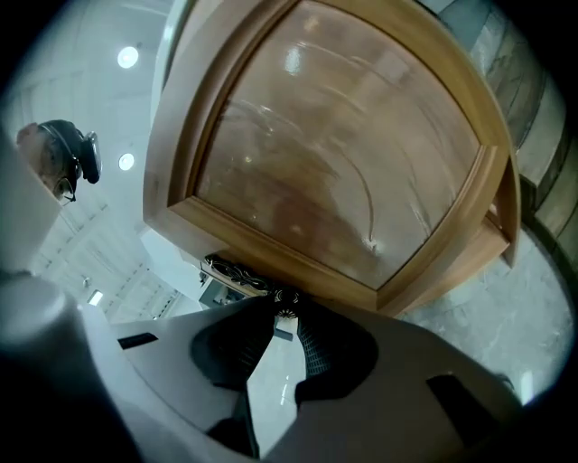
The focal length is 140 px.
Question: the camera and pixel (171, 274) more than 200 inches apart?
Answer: Nope.

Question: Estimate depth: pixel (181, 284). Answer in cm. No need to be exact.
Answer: About 239 centimeters.

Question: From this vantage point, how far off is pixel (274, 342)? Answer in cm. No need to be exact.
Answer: Around 110 centimeters.

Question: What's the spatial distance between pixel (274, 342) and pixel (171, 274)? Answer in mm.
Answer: Around 2756 millimeters, point to point.

